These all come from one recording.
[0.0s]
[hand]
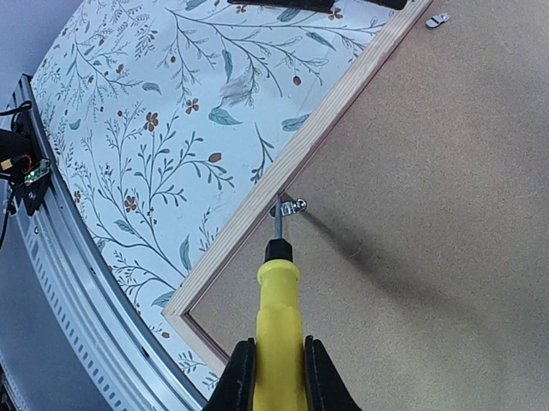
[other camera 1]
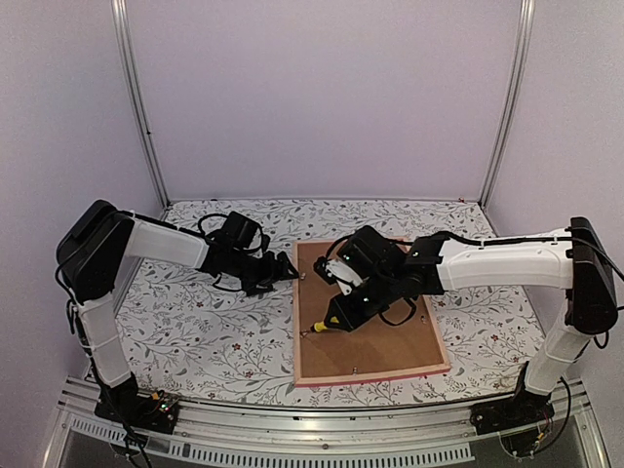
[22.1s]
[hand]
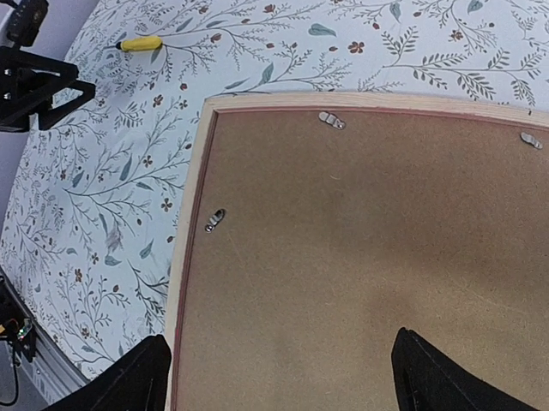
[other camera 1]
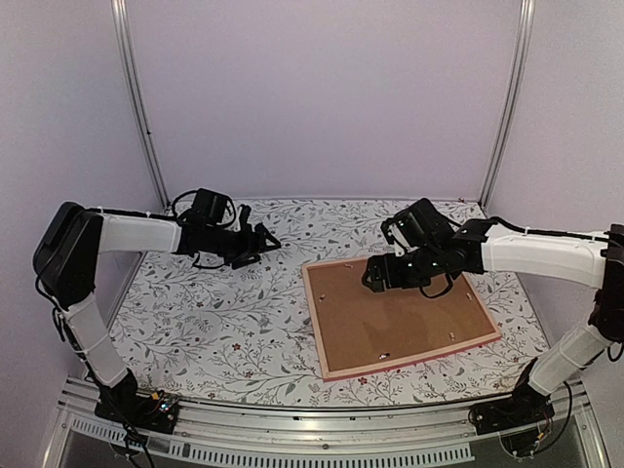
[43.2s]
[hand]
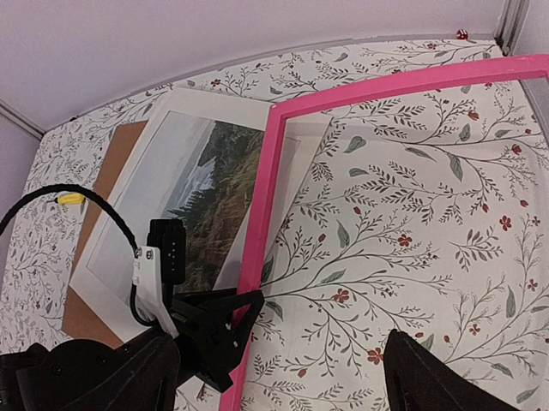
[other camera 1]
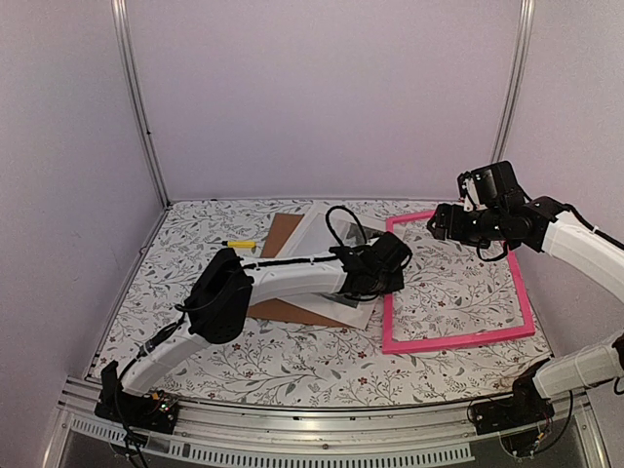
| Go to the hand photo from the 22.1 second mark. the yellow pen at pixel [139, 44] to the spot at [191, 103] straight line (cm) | 16.7 |
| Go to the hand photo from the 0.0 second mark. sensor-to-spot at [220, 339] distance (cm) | 19.3 |
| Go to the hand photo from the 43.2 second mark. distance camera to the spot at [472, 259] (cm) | 26.2 |
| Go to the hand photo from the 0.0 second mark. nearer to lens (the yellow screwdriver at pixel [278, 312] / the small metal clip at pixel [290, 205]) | yellow screwdriver |
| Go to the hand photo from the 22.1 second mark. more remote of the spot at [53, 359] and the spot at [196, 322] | spot at [53, 359] |
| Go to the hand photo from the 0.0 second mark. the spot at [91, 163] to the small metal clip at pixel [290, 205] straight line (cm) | 22.7 |
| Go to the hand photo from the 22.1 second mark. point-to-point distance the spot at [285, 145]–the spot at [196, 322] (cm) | 17.3 |
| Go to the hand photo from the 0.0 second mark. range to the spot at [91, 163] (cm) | 26.8 |
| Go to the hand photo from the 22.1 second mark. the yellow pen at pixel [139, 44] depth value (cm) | 35.0 |
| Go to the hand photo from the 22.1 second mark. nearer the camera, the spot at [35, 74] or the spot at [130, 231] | spot at [35, 74] |
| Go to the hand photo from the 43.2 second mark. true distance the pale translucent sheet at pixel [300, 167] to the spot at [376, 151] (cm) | 9.6 |
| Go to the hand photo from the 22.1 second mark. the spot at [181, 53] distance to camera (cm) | 32.8 |
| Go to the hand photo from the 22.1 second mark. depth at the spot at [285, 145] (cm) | 24.1 |
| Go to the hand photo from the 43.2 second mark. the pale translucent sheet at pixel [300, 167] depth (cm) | 36.1 |
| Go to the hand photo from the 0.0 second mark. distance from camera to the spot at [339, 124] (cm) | 17.9 |
